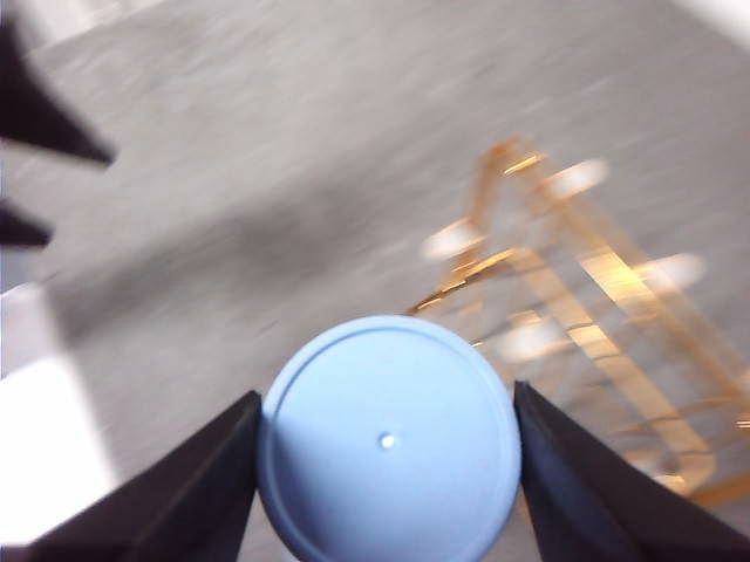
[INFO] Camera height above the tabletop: 41cm.
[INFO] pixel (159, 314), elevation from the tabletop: 0cm.
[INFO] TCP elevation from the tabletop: 29cm.
